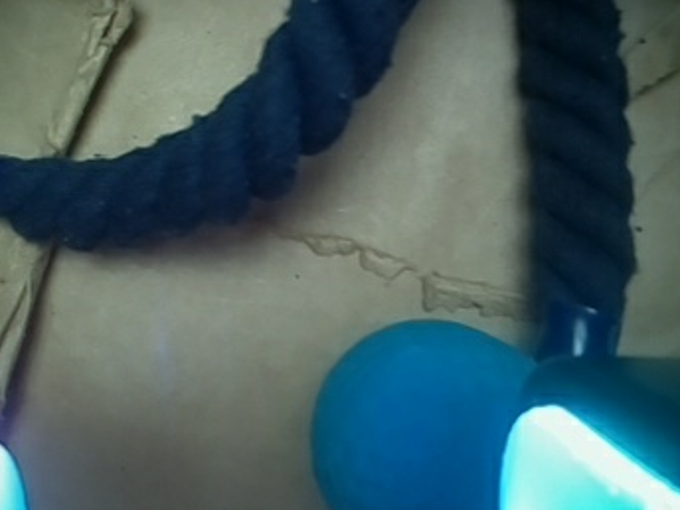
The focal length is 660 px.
Q: What's the range from the camera to the bag floor located at (198, 368)? (in m)
A: Roughly 0.130 m from the viewpoint.
Q: How far does the spot at (333, 234) lie from the point of view of this shot? (in m)
A: It's 0.131 m away.
Q: The spot at (313, 14) and the spot at (14, 250): which of them is farther from the lens?
A: The spot at (14, 250) is further.
